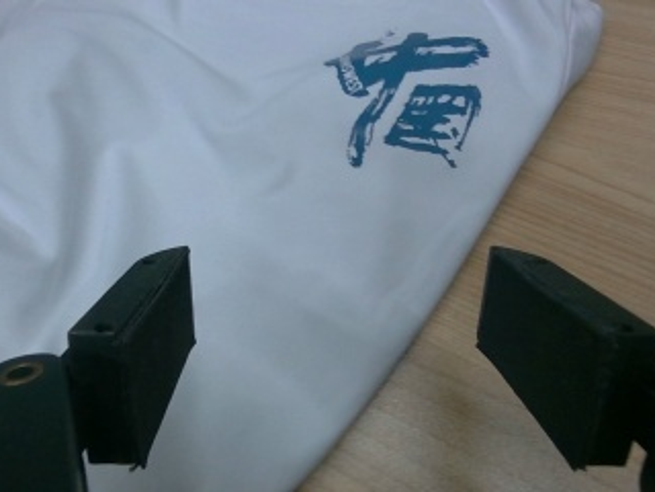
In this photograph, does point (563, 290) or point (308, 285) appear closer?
point (563, 290)

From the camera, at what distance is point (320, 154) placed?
172mm

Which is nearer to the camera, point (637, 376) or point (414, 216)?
point (637, 376)

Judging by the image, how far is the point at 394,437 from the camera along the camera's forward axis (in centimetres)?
12.0

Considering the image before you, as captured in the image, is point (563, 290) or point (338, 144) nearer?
point (563, 290)

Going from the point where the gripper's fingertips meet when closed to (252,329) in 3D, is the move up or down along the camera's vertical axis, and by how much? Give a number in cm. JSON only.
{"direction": "down", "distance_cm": 1.9}

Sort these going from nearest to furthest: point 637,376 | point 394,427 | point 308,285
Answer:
point 637,376 → point 394,427 → point 308,285

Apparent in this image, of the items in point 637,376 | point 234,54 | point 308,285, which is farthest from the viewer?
point 234,54

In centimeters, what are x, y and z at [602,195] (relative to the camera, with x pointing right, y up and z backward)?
(9.4, 1.7, -15.8)

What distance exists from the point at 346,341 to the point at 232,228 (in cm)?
5.7

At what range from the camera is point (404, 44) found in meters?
0.203

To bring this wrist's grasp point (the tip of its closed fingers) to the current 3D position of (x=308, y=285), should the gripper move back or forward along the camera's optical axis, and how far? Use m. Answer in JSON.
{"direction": "forward", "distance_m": 0.031}

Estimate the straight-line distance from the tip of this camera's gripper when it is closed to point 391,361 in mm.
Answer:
37

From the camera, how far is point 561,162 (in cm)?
16.6

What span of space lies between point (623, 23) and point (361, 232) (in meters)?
0.162

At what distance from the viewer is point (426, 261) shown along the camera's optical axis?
0.146 metres

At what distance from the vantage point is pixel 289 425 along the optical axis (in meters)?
0.122

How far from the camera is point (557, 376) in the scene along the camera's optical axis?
7.7 centimetres

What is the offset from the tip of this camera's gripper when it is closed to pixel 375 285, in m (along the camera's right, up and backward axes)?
(0.014, -0.006, -0.030)

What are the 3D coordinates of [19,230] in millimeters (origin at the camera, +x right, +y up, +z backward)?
(-116, 6, -158)

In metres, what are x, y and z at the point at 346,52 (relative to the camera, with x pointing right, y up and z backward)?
(0.008, 0.088, -0.203)

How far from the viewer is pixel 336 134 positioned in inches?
6.96

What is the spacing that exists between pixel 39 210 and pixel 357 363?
132 millimetres

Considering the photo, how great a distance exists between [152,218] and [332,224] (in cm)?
6.6

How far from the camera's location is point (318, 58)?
0.202 metres

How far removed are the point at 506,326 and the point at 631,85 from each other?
15.1 centimetres
